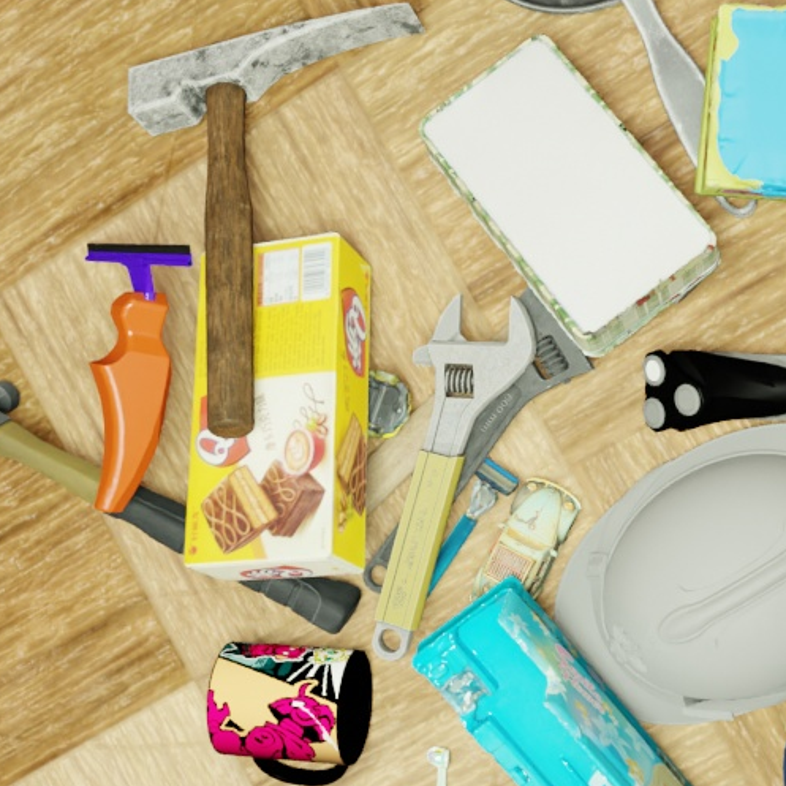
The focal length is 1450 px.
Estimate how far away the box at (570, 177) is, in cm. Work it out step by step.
Opposite edges: (480, 75), (663, 310)
Actual size: about 19.9 cm
Size in the image = sqrt((663 - 480)^2 + (310 - 75)^2) = 298 px
Depth = focal length * actual size / size in the image = 1450 * 19.9 / 298 = 96.8 cm
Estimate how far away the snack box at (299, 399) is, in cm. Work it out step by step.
Opposite edges: (282, 239), (273, 577)
Actual size: about 23.4 cm
Size in the image = sqrt((282 - 273)^2 + (577 - 239)^2) = 338 px
Depth = focal length * actual size / size in the image = 1450 * 23.4 / 338 = 100.4 cm
